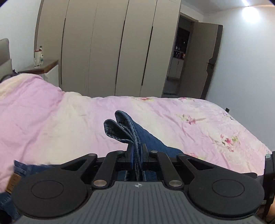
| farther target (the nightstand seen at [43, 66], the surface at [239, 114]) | The surface at [239, 114] |
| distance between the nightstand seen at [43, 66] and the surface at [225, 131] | 1.78 metres |
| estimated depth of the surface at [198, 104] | 1.07 metres |
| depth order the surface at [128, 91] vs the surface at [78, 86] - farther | The surface at [128, 91] |
